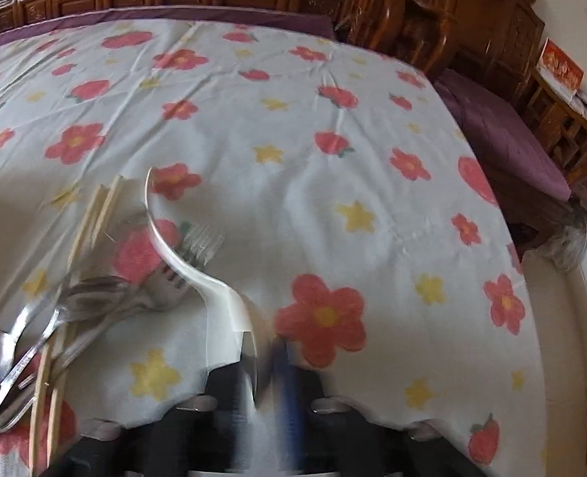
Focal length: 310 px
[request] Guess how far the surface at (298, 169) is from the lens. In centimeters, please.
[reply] 24.2 centimeters
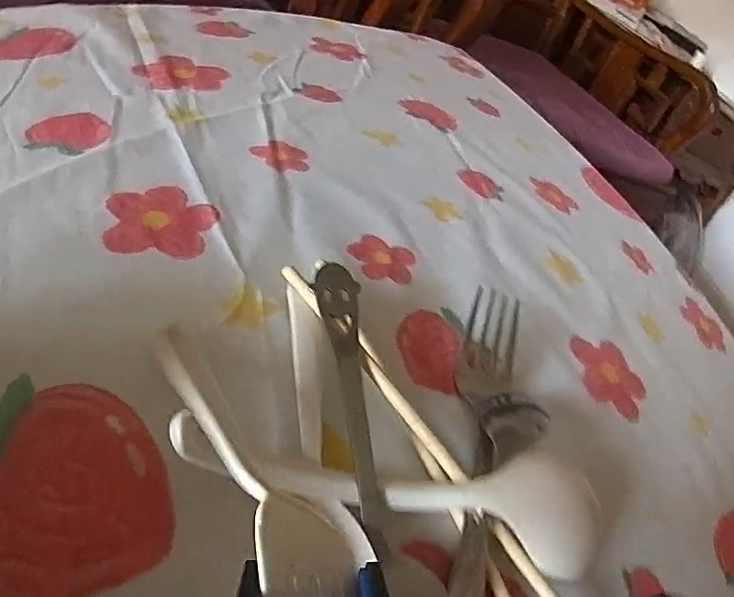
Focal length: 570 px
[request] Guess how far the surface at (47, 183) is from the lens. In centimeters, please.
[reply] 24.8 centimeters
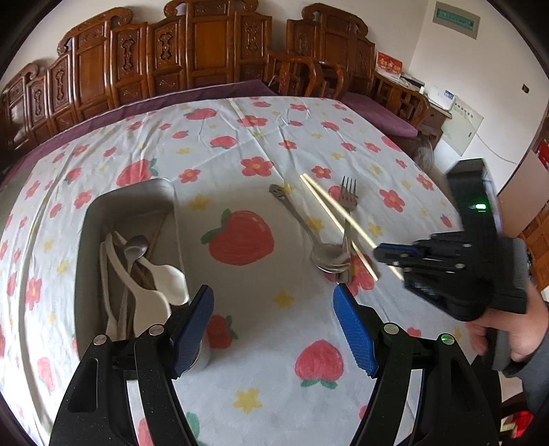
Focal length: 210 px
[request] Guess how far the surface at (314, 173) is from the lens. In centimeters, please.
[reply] 34.3 centimeters
